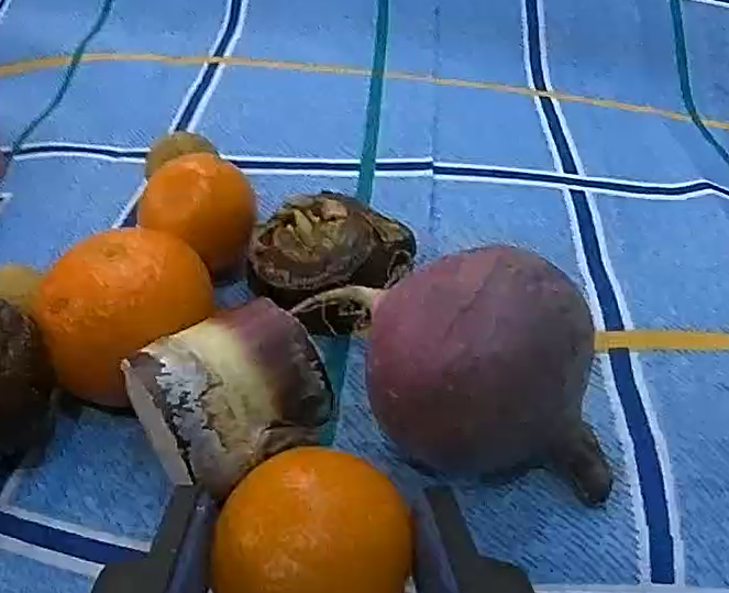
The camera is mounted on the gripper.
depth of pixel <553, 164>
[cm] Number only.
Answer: 24.5
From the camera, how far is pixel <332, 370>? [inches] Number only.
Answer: 6.8
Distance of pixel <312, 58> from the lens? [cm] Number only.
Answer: 30.8
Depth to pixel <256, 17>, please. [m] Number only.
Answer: 0.325
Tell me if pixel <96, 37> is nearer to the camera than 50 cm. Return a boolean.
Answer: True
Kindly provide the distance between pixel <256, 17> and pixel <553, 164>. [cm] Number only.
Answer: 17.6
